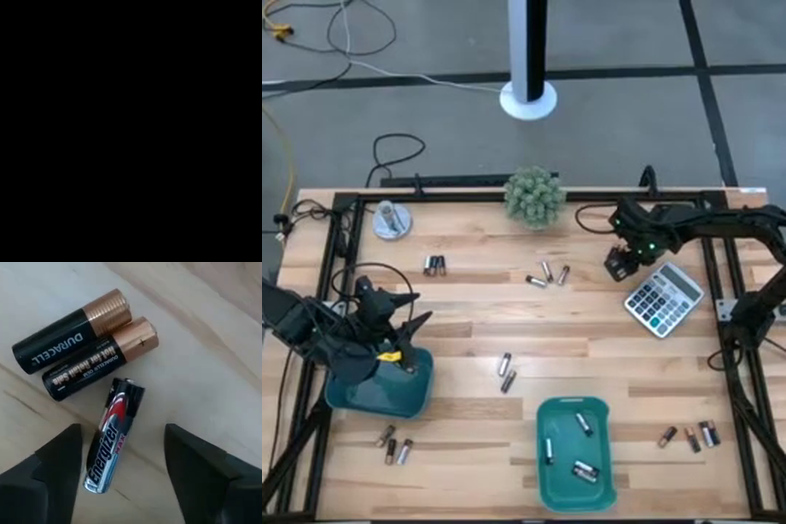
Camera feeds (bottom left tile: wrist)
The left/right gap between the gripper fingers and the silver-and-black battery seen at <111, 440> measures 0.6 cm to the left.
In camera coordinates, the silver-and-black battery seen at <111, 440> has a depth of 9.6 cm.
